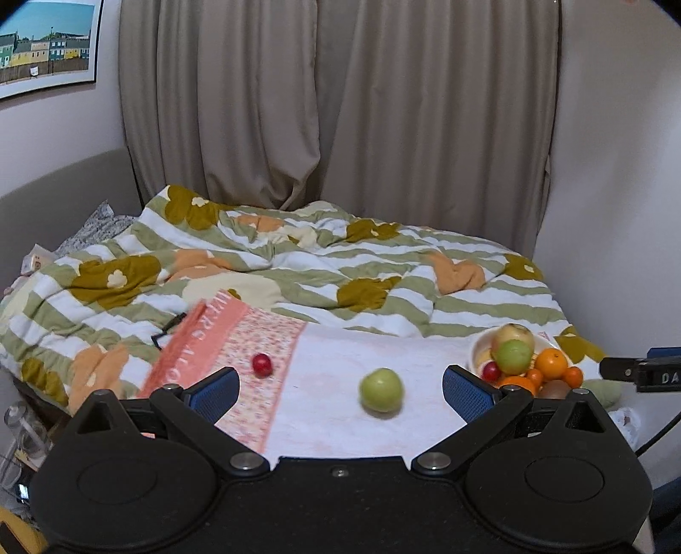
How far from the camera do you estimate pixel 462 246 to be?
50.06 inches

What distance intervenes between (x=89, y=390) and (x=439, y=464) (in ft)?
2.705

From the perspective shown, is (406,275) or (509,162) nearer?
(406,275)

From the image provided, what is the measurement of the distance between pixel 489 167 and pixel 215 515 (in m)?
1.626

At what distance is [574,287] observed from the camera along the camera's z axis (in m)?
1.016

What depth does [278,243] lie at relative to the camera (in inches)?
42.50

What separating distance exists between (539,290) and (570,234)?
336mm

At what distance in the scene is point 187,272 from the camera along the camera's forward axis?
906mm

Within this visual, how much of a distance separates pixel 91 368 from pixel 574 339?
1.215 m

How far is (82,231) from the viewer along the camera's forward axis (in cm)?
98.1

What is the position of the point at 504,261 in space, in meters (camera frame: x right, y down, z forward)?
(0.643, -0.143, 1.138)

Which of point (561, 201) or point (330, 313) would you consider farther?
point (561, 201)

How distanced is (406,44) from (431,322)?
3.788 ft

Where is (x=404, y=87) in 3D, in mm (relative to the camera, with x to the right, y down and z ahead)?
(275, -917, 1154)

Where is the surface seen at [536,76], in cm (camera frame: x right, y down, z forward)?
(89.2, -100.7, 97.8)

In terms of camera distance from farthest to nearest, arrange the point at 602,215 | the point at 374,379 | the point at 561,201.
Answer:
1. the point at 561,201
2. the point at 602,215
3. the point at 374,379

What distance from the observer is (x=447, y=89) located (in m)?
1.111

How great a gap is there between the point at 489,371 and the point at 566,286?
38.49 inches

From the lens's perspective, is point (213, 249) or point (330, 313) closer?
point (330, 313)

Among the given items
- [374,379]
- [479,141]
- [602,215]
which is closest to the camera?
[374,379]

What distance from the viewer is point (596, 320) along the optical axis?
2.828 ft

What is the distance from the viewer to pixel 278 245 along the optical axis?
3.522ft

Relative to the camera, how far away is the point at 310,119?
47.00 inches
